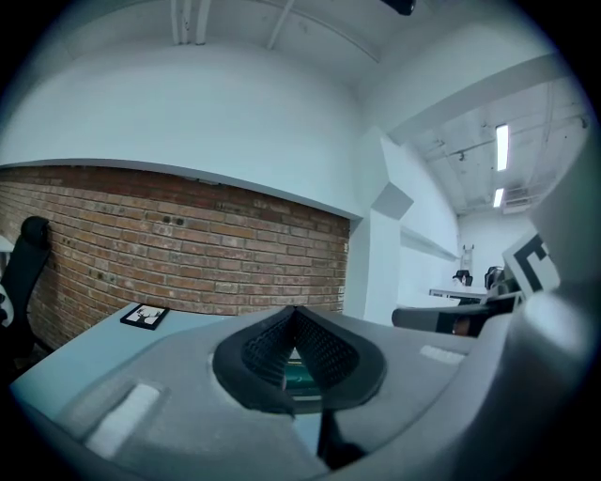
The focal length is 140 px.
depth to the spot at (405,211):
997 millimeters.
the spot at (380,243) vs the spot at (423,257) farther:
The spot at (423,257).
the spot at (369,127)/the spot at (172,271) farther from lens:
The spot at (369,127).
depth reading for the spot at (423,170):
1889 millimeters.
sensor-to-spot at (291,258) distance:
828 millimeters.
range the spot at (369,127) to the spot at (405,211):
871 millimeters.
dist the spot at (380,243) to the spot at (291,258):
630 millimeters.
